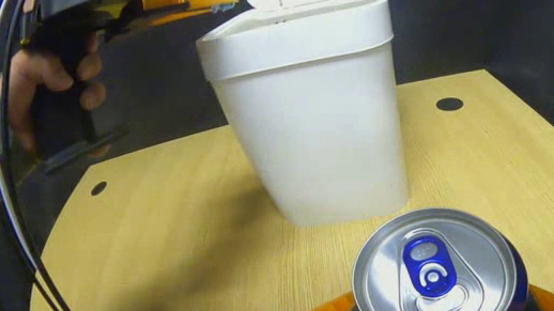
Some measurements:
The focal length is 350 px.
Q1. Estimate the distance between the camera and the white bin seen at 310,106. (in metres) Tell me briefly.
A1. 0.344 m from the camera.

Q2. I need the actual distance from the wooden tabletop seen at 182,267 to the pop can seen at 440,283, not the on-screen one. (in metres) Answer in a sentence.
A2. It comes to 0.455 m.

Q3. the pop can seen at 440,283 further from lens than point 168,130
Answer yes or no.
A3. No.

